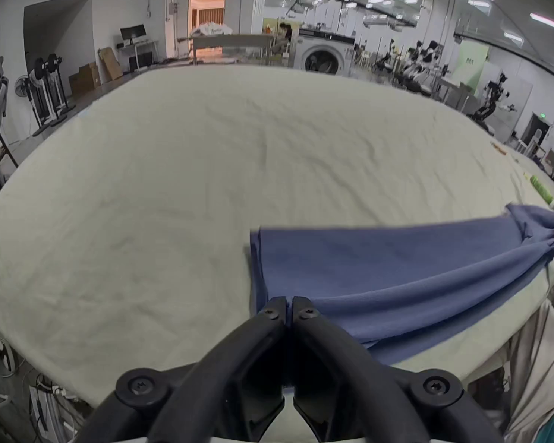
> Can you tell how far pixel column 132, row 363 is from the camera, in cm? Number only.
11.3
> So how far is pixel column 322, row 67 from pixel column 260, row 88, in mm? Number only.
1828
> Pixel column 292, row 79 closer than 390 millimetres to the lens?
no
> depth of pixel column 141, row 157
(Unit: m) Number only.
0.257
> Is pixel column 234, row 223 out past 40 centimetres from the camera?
no
